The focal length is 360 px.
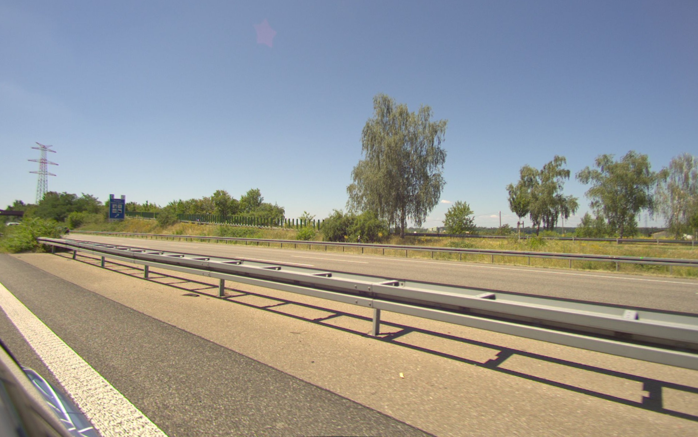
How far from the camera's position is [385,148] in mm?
31060

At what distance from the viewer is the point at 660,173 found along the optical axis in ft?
130

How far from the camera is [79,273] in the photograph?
11103mm

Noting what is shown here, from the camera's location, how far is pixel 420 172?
33542 millimetres

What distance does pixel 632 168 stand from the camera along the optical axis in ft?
131

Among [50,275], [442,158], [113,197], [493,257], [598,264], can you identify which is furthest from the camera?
[113,197]

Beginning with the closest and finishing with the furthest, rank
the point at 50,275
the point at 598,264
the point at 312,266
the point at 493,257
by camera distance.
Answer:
the point at 50,275, the point at 312,266, the point at 598,264, the point at 493,257

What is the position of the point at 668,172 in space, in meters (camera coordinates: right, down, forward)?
(34.82, -4.66, 38.95)

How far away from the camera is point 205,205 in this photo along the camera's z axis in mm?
75159

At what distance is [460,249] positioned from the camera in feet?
86.8

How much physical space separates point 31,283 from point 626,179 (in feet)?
158

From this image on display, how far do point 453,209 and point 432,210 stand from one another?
1040 cm

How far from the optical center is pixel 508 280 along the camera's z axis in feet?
41.2

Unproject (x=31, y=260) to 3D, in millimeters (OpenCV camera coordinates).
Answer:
(-12843, 1746, 14921)

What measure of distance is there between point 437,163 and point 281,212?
34071 millimetres

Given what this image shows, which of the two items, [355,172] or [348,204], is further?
[348,204]

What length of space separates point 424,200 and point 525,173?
15843mm

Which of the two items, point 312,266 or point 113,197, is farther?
point 113,197

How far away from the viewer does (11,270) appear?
1148 centimetres

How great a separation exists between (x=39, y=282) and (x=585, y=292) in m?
14.2

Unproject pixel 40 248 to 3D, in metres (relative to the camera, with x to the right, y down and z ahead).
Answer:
(-15.59, 1.58, 18.67)

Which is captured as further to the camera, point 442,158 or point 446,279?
point 442,158

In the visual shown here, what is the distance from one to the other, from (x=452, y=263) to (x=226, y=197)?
56566 mm
